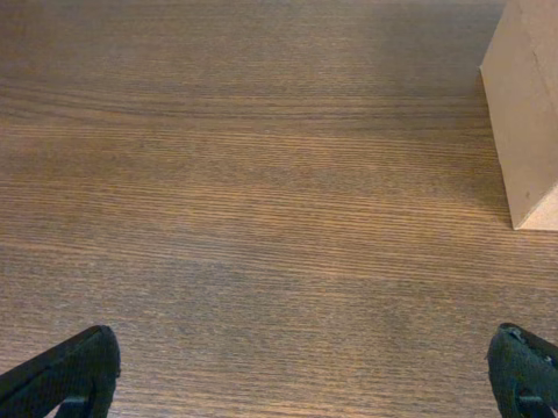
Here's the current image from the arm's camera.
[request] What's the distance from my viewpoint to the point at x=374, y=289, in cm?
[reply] The range from the camera to the point at x=374, y=289 is 19.2 cm.
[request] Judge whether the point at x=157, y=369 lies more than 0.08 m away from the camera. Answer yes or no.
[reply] Yes
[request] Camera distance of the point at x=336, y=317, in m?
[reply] The range from the camera to the point at x=336, y=317 is 0.188 m.
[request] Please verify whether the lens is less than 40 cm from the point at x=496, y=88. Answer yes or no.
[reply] Yes
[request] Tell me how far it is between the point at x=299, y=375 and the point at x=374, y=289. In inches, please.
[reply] A string stretched from the point at x=299, y=375 to the point at x=374, y=289 would measure 2.2 in.
